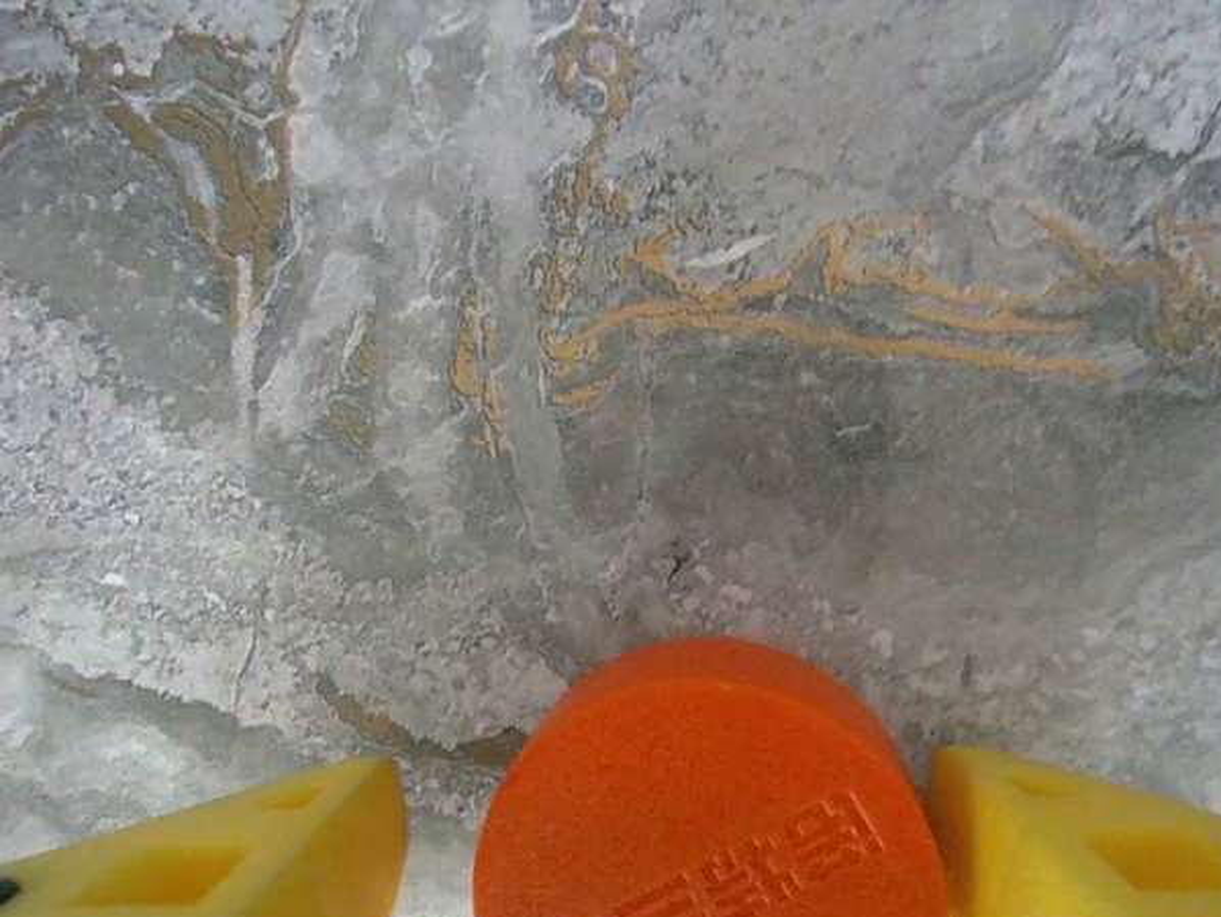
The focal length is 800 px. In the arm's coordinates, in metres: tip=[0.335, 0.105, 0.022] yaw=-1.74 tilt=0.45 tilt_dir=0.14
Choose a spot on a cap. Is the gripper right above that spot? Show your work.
Cap: at (709, 815)
Where the gripper would land: (665, 793)
Offset right in the picture: about 0.006 m
Offset up in the picture: about 0.001 m
Picture right, in the arm's axes = (cos(yaw), sin(yaw)) = (cos(-1.74), sin(-1.74)) = (-0.168, -0.986)
Picture up, in the arm's axes = (-sin(yaw), cos(yaw)) = (0.986, -0.168)
Move = offset right * picture right + offset up * picture up = 0.006 * (-0.168, -0.986) + 0.001 * (0.986, -0.168) = (0.000, -0.006) m
Target = tip + move = (0.335, 0.105) + (0.000, -0.006) = (0.335, 0.099) m
Length of the move = sqrt(0.000^2 + (-0.006)^2) = 0.006 m
Lined up (within 0.02 m)? 0.006 < 0.02, so yes
